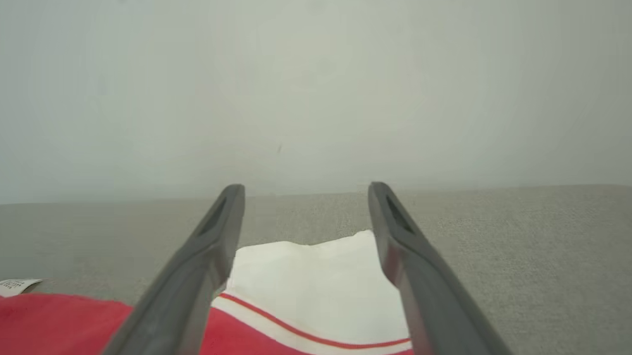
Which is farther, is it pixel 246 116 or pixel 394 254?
pixel 246 116

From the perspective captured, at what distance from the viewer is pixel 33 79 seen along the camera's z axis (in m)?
0.500

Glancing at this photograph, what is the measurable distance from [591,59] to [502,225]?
11.44 inches

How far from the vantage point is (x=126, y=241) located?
32.2 centimetres

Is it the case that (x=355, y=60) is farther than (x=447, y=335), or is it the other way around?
(x=355, y=60)

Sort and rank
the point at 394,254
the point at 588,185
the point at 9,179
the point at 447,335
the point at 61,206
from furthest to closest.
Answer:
the point at 9,179, the point at 61,206, the point at 588,185, the point at 394,254, the point at 447,335

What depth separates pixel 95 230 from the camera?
1.155 ft

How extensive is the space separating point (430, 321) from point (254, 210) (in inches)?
12.31

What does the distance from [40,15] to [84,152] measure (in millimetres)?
222

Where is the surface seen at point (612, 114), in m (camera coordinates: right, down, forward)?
(0.417, -0.090, 0.419)

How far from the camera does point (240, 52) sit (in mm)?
444

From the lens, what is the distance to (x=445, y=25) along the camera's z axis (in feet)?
1.307

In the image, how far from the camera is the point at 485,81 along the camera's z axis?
0.423 meters

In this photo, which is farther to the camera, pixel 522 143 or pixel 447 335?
pixel 522 143

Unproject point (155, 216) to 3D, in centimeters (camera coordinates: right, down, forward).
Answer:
(-19.1, 4.7, 36.7)

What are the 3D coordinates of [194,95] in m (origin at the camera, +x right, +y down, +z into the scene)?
(-0.187, -0.127, 0.481)

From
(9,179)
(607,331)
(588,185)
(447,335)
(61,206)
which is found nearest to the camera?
(447,335)

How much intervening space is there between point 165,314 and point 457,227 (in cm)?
28.6

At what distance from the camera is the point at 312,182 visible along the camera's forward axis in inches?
20.71

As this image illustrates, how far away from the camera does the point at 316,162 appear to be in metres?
0.508

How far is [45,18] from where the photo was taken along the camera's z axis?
1.488 ft

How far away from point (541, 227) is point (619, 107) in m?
0.287

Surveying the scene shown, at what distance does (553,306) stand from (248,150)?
17.07 inches
